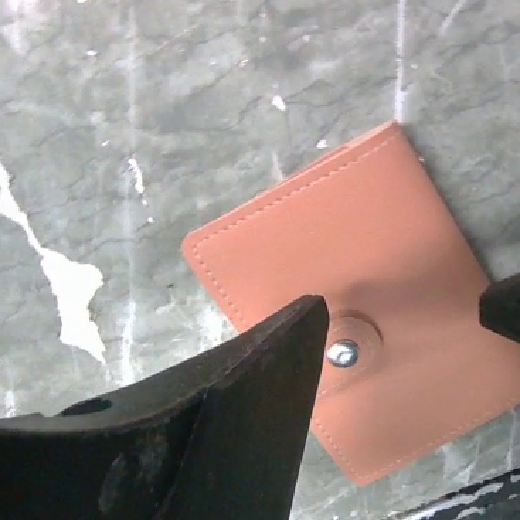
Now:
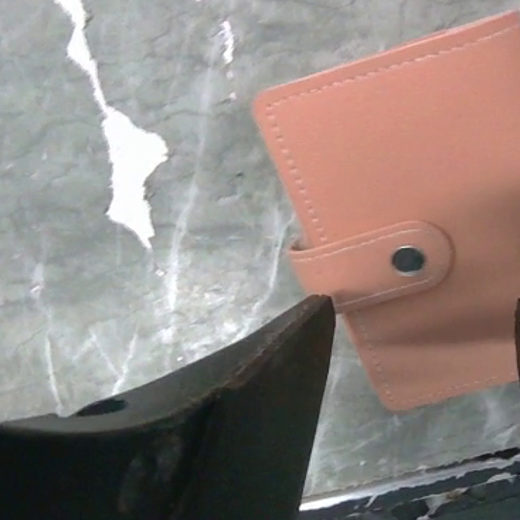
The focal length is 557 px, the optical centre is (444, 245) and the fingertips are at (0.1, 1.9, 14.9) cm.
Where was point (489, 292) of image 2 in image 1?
[425, 365]
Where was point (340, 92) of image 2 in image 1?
[253, 223]
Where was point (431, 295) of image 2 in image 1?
[371, 379]
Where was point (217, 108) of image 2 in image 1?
[139, 232]
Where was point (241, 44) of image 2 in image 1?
[149, 175]
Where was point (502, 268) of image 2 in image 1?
[430, 342]
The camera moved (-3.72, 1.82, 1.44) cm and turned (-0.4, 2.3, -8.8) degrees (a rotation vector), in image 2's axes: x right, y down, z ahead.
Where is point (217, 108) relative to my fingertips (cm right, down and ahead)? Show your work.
In image 1: (139, 232)
Lens distortion: small
Without the rotation = (139, 232) rotated by (0.4, -2.3, 8.8) degrees = (115, 178)
Shift in x = 115 - 217 = -102 px
Pixels from centre = 115 - 444 = -329 px
Depth = (focal length * move right - pixels from centre * move ahead) / shift = (557 * (-3.72) - (-329) * 1.44) / (-102) = (-2072.04 - (-473.76)) / (-102) = -1598.28 / (-102) = 15.7 cm
Right of the camera = (x - centre x) * depth / focal length = (217 - 444) * 15.7 / 557 = -6.4 cm
Down from the camera = (y - centre y) * depth / focal length = (108 - 245) * 15.7 / 557 = -3.9 cm
From the fingertips = (right, down, depth) - fingertips = (-6.4, -3.9, 15.7) - (0.1, 1.9, 14.9) = (-6.5, -5.8, 0.8) cm
Would closing now pinch that exact spot? no
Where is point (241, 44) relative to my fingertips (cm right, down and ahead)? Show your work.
In image 1: (149, 175)
Lens distortion: small
Without the rotation = (149, 175) rotated by (0.4, -2.3, 8.8) degrees = (134, 122)
Shift in x = 134 - 241 = -107 px
Pixels from centre = 134 - 444 = -310 px
Depth = (focal length * move right - pixels from centre * move ahead) / shift = (557 * (-3.72) - (-310) * 1.44) / (-107) = (-2072.04 - (-446.4)) / (-107) = -1625.64 / (-107) = 15.2 cm
Right of the camera = (x - centre x) * depth / focal length = (241 - 444) * 15.2 / 557 = -5.5 cm
Down from the camera = (y - centre y) * depth / focal length = (44 - 245) * 15.2 / 557 = -5.5 cm
From the fingertips = (right, down, depth) - fingertips = (-5.5, -5.5, 15.2) - (0.1, 1.9, 14.9) = (-5.6, -7.4, 0.3) cm
Would closing now pinch that exact spot? no
